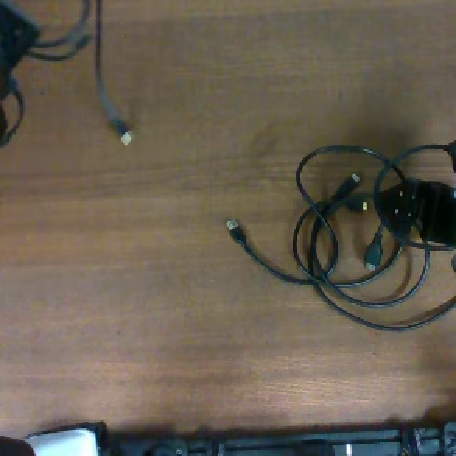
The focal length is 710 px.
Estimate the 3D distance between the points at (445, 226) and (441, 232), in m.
0.010
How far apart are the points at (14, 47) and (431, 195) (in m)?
0.466
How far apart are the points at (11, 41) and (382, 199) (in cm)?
46.1
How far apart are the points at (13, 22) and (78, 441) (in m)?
0.386
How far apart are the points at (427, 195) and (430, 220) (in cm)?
3.1
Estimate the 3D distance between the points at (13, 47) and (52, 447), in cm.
35.1
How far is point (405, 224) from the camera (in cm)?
81.6
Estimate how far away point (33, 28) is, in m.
0.641
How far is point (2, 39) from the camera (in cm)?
63.0
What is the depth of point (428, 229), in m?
0.801
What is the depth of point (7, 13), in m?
0.630
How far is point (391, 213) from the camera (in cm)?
84.5
